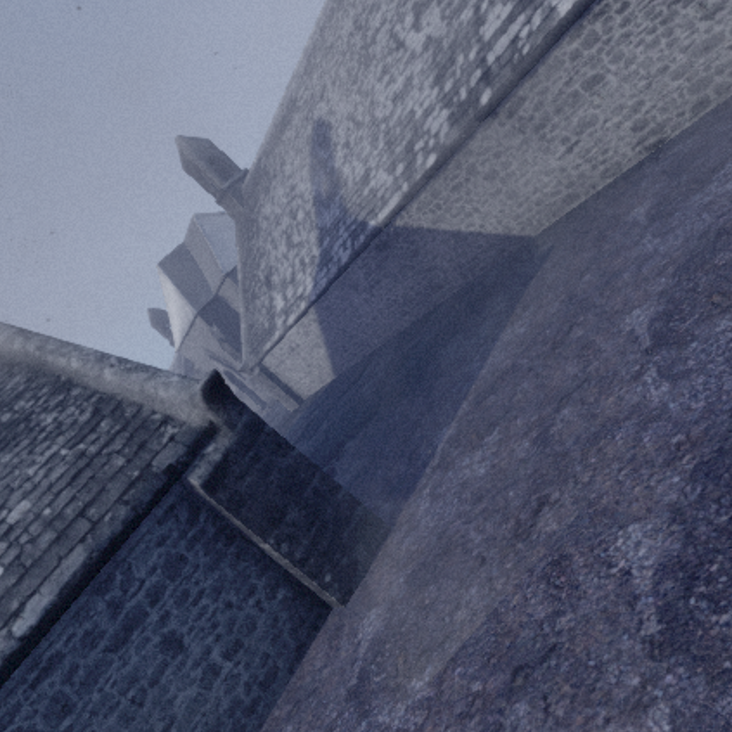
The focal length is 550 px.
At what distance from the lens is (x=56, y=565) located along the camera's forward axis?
614 cm

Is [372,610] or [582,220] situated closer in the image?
[372,610]

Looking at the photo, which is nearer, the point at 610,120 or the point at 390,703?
the point at 390,703

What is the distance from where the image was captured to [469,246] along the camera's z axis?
1463cm

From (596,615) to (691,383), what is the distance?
2.28 metres

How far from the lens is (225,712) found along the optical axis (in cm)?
640

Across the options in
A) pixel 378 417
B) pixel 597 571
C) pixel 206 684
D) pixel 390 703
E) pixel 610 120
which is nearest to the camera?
pixel 597 571

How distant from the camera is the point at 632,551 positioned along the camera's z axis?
164 inches

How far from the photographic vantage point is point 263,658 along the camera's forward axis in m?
6.77

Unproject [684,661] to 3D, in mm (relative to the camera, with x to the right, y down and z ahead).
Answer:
(1824, 1709, 3262)

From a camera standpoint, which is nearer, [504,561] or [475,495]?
[504,561]

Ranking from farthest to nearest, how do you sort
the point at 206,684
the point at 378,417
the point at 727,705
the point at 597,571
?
the point at 378,417 > the point at 206,684 > the point at 597,571 > the point at 727,705

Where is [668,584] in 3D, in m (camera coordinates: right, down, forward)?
(1.97, 1.43, 3.72)

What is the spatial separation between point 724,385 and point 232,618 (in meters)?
5.85

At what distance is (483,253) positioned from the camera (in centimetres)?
1456

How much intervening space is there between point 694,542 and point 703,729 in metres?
1.21

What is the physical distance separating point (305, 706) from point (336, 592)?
4.54 feet

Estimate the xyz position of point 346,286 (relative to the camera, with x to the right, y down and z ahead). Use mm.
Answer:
(-685, -2616, 18399)

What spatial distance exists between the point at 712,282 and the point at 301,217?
1643 centimetres

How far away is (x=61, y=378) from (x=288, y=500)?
4.48 metres

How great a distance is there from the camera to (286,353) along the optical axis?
2384 centimetres

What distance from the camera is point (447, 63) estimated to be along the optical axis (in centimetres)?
1281

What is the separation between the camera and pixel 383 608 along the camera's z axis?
633 cm
